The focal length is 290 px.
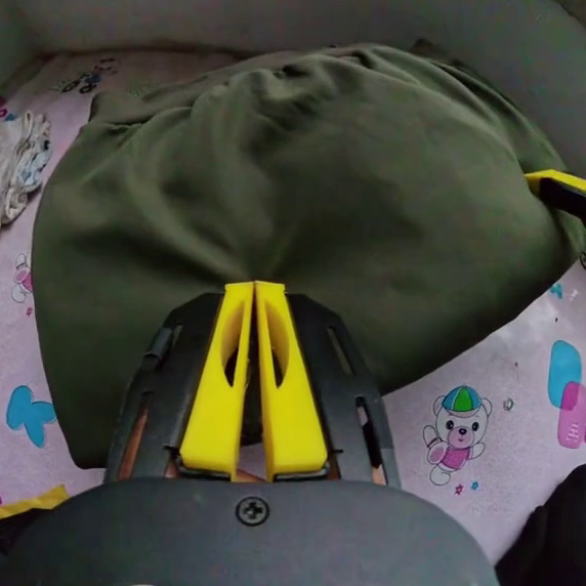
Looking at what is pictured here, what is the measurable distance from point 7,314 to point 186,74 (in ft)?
2.058

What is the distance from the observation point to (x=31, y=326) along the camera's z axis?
30.8cm

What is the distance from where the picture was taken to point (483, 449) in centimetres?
32.0

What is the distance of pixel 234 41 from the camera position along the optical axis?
523 mm

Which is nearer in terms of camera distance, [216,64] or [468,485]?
[468,485]

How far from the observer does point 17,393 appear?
0.272 metres

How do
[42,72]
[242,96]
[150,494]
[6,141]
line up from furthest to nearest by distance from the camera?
[42,72], [6,141], [242,96], [150,494]

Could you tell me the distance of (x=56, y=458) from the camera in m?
0.255

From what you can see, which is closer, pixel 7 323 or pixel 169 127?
pixel 169 127

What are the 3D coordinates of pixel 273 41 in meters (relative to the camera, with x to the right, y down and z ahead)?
(-0.021, -0.579, 0.512)

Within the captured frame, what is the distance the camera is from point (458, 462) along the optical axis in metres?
0.313

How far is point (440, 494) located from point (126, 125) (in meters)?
0.555

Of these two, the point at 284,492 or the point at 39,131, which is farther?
the point at 39,131

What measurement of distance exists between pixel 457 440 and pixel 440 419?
0.042 meters

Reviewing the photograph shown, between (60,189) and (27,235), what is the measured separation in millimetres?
324

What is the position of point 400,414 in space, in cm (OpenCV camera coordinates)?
(13.7, 14.9, 33.0)

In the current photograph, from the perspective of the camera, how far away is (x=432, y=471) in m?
0.309

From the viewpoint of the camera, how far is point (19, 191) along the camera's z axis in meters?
0.352

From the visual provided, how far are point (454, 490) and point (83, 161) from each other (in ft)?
1.846

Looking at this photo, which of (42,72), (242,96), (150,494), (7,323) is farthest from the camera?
(42,72)

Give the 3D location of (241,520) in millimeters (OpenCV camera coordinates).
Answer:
(-8, 44, 44)

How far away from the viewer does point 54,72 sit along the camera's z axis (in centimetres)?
51.7

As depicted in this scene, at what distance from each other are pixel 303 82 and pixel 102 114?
19.6 centimetres
